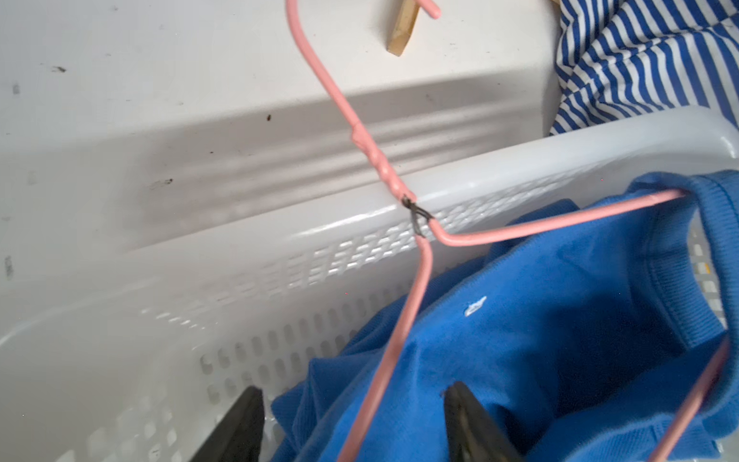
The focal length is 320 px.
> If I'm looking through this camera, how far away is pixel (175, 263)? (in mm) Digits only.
93
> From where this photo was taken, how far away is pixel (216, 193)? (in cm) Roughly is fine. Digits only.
19
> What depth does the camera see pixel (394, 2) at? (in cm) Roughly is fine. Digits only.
25
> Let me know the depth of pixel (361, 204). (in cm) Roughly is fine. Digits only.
11
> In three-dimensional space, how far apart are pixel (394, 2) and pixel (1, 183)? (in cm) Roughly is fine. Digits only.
28
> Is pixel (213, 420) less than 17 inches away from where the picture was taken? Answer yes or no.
yes
